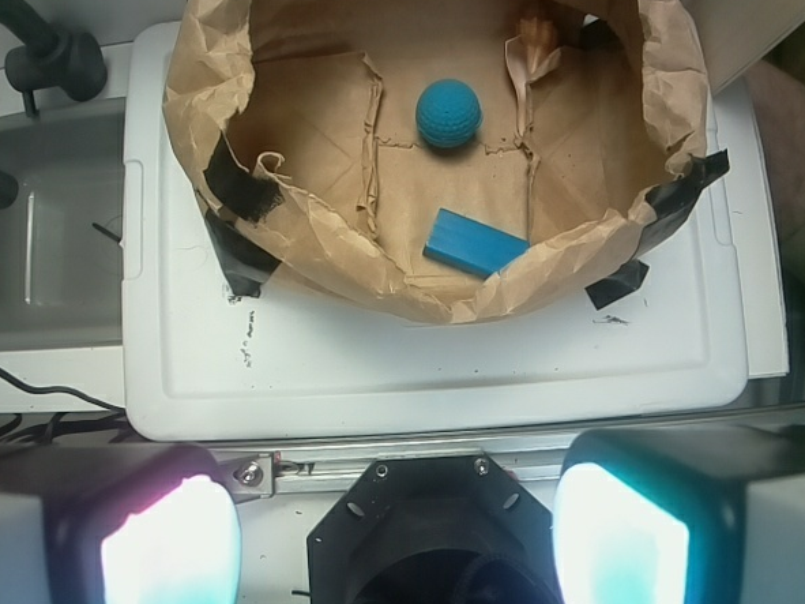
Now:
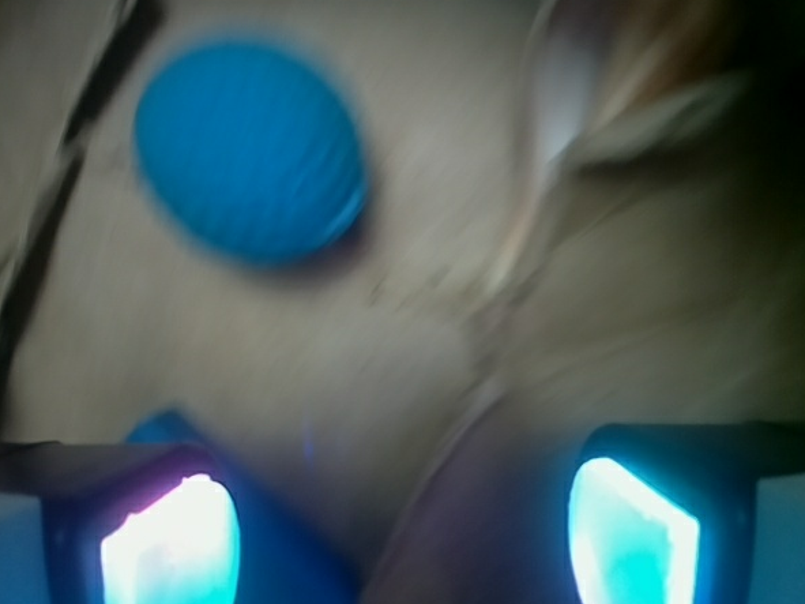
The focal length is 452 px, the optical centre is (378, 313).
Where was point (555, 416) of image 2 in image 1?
[558, 162]
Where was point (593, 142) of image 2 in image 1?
[532, 78]
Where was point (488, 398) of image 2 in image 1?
[536, 164]
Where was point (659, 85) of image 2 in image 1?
[542, 58]
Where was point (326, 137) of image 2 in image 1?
[471, 98]
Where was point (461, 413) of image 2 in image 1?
[530, 174]
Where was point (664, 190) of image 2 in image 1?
[556, 86]
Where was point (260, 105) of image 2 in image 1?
[454, 95]
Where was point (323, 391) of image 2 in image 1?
[484, 185]
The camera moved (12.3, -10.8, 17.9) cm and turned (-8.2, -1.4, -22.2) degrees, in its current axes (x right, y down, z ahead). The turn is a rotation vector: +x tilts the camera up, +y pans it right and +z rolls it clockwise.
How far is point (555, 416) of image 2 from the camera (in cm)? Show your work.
Same point in image 1: (558, 162)
Lens distortion: small
Corrected for the turn = (558, 162) rotated by (8.2, 1.4, 22.2) degrees = (639, 174)
Parallax in y = 174 - 416 = -242 px
Pixels from centre = 174 - 313 = -139 px
Depth = (focal length * move down - pixels from centre * move ahead) / parallax = (452 * (-10.8) - (-139) * 17.9) / (-242) = (-4881.6 - (-2488.1)) / (-242) = -2393.5 / (-242) = 9.9 cm
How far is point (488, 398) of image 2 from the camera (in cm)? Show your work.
Same point in image 1: (536, 164)
Lens distortion: small
Corrected for the turn = (536, 164) rotated by (8.2, 1.4, 22.2) degrees = (617, 167)
Parallax in y = 167 - 398 = -231 px
Pixels from centre = 167 - 313 = -146 px
Depth = (focal length * move down - pixels from centre * move ahead) / parallax = (452 * (-10.8) - (-146) * 17.9) / (-231) = (-4881.6 - (-2613.4)) / (-231) = -2268.2 / (-231) = 9.8 cm
